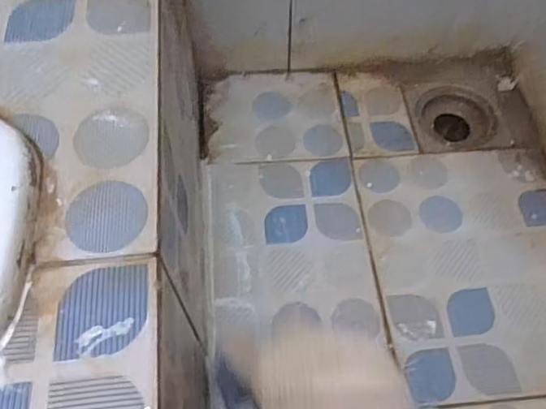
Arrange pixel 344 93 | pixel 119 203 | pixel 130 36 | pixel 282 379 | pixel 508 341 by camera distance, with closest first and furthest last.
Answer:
pixel 119 203 < pixel 282 379 < pixel 130 36 < pixel 508 341 < pixel 344 93

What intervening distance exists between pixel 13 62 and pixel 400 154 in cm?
37.4

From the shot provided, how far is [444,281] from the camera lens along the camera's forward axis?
495 millimetres

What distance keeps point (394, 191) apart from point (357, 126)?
89 mm

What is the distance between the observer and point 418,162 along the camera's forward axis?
567mm

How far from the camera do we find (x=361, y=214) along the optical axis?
53.1cm

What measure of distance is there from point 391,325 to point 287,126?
234 millimetres

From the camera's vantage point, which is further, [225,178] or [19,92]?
[225,178]

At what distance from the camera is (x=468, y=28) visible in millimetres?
607

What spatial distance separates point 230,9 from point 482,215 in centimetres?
32.2

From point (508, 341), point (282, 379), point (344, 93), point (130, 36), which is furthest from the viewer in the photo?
point (344, 93)

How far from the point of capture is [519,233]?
52.5 centimetres

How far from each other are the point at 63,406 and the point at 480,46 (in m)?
0.559

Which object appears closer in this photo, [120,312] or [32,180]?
[120,312]

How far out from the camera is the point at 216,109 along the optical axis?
578mm

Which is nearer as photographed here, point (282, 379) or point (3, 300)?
point (3, 300)

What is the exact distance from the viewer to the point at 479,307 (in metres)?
0.483

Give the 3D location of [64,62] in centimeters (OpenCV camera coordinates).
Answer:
(-12.6, -8.6, 33.5)

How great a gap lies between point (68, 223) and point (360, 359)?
0.178 meters

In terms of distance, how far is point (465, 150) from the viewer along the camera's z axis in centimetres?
58.0

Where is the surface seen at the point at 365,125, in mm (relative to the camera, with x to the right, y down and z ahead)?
(98, -85, 592)

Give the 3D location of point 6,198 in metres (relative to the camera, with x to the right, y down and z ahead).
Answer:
(-0.129, -0.003, 0.268)

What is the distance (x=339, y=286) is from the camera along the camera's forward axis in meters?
0.489
